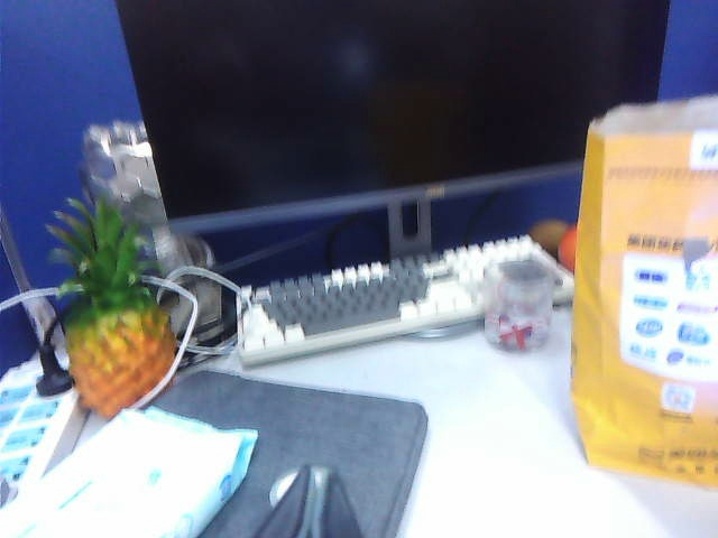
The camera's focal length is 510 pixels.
Question: What's farther from the viewpoint: the pineapple or the spot at column 430, row 498? Reply in plain English.
Answer: The pineapple lies farther out.

Question: i need the depth for the spot at column 524, row 194
[cm] Reply in plain English.
Answer: Somewhere near 79.4 centimetres.

Question: is there a keyboard here
Answer: yep

Question: Where in the image do you see a grey mat, and how far from the camera (in cm)?
Answer: column 310, row 432, 45.4 centimetres

